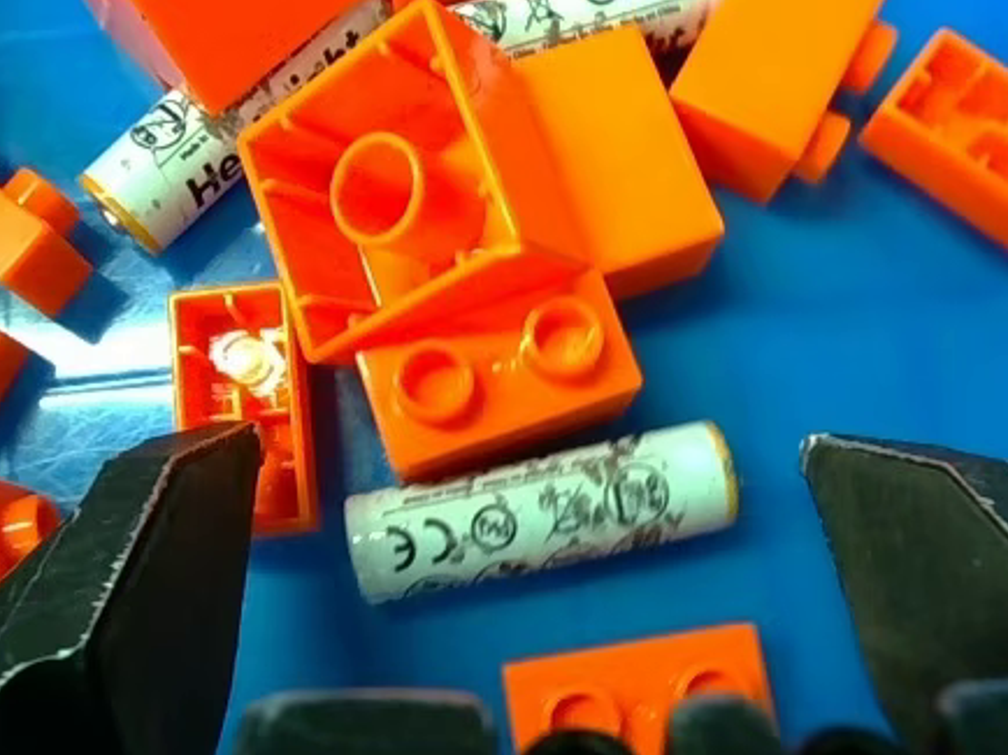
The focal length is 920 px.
How far away from the viewer does the battery seen at (656, 486) sit?

10.6 centimeters

How wide is the battery seen at (656, 486) from the gripper's point of view?

1.3 centimeters

Longest side of the battery seen at (656, 486) — how long?

4.5 centimeters

